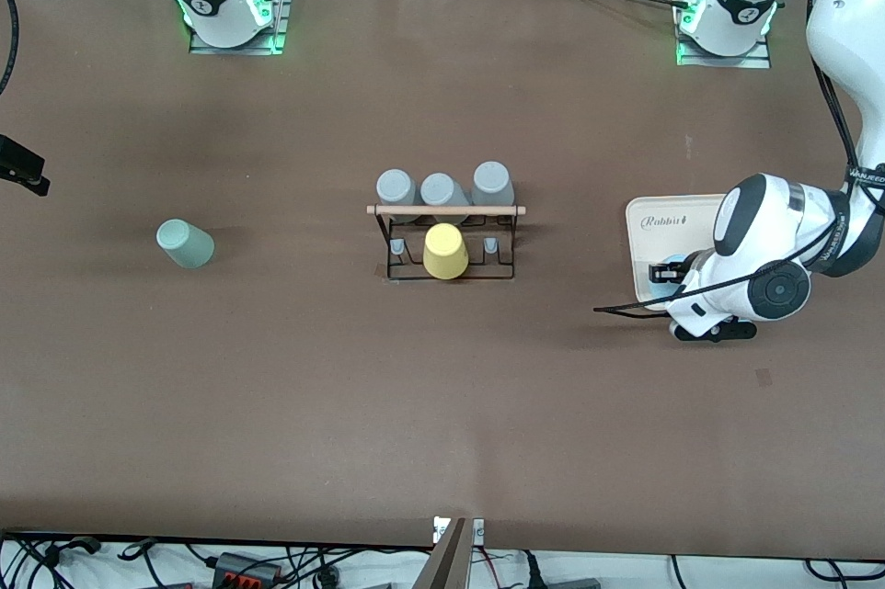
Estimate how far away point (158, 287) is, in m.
1.104
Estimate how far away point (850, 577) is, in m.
0.950
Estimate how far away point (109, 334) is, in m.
1.072
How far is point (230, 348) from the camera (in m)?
1.065
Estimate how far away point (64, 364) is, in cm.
105.9
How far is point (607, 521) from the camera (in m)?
0.971
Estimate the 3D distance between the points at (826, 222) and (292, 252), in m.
0.863
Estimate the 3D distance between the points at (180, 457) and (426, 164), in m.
0.678
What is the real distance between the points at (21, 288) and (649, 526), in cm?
118.6
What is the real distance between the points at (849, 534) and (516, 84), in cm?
99.0
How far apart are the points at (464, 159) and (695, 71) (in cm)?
51.8
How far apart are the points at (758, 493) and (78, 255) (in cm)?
127.8
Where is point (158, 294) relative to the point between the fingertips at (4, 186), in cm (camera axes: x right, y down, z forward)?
-0.8, 15.4, 37.4
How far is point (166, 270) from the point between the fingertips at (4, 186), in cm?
40.6
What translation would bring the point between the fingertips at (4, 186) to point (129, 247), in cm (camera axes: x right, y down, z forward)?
-7.9, 6.7, 40.5
